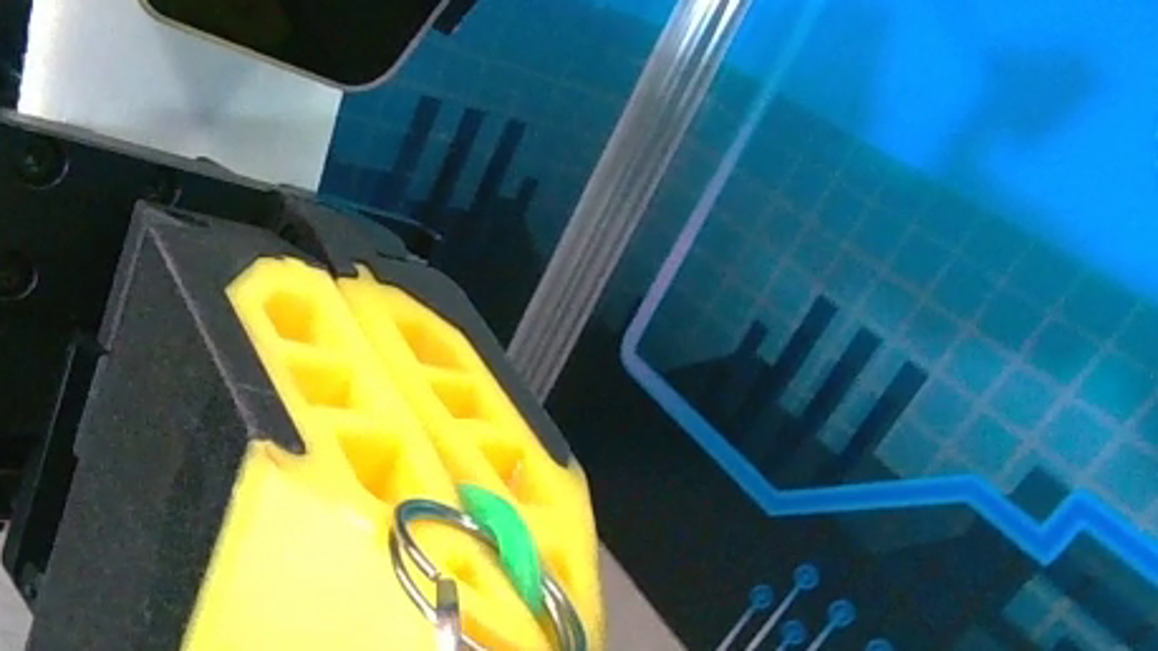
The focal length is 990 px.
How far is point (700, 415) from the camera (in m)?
0.823
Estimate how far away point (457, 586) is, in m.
0.098
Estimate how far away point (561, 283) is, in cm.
92.6
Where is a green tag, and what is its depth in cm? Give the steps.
Location: (495, 516)
Edges: (476, 486), (544, 592)
Span in the image = sqrt((544 - 476)**2 + (592 - 486)**2) = 126 px
True span ~ 1.4 cm
Depth = focal length * true span / span in the image = 990 * 1.4 / 126 = 11.0 cm
